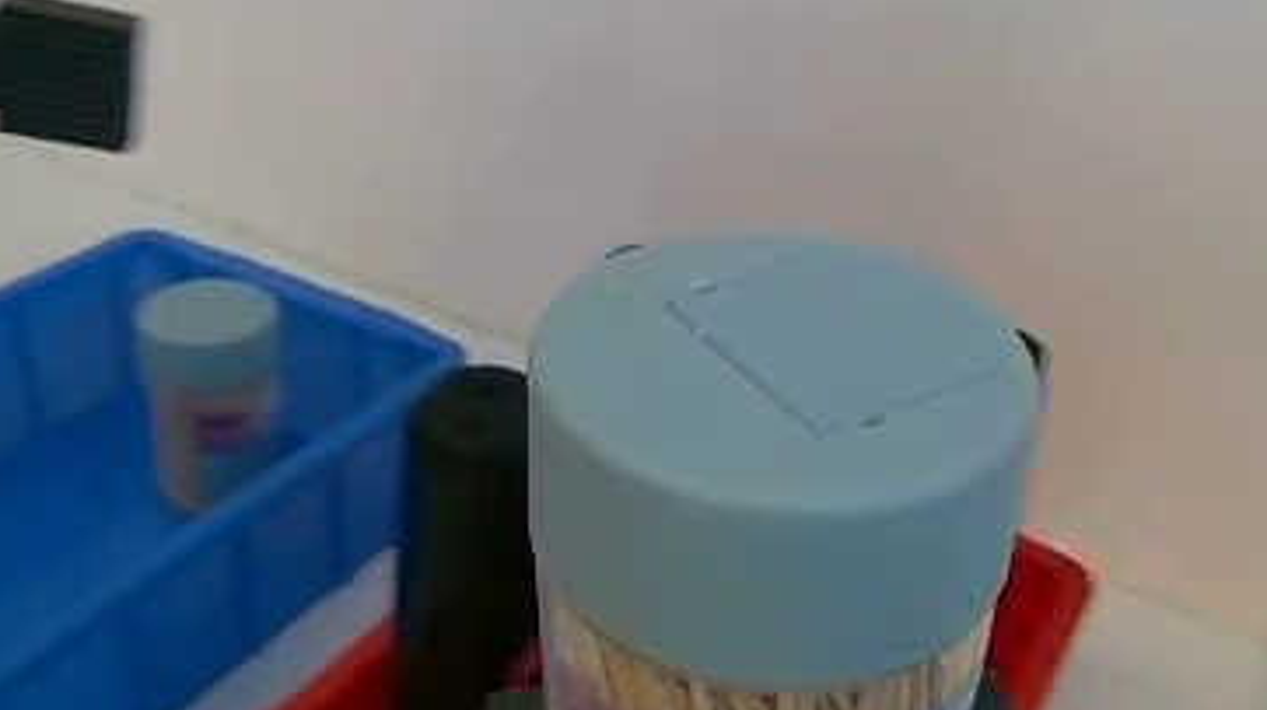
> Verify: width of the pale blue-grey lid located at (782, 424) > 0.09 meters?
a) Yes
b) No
b)
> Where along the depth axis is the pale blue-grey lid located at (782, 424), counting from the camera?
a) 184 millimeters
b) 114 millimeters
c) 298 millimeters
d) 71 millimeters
b)
